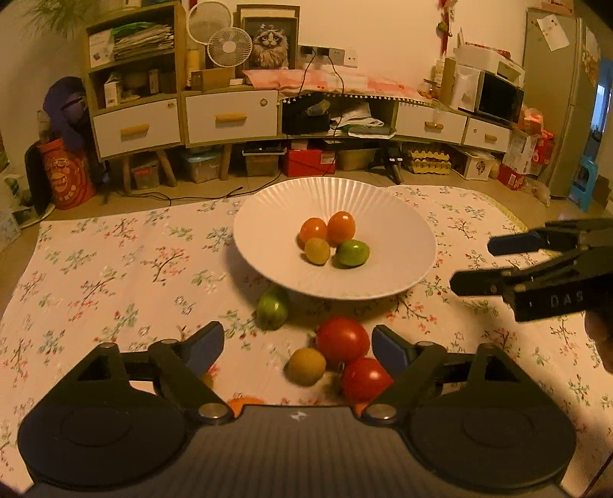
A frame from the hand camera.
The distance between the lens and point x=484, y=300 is 26 cm.
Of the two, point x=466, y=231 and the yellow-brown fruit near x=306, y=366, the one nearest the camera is the yellow-brown fruit near x=306, y=366.
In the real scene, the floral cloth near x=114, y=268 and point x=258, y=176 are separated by 102 cm, point to point.
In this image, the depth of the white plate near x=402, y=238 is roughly 30 cm.
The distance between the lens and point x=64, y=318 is 22 cm.
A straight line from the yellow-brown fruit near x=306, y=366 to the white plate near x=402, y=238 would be 19 cm long.
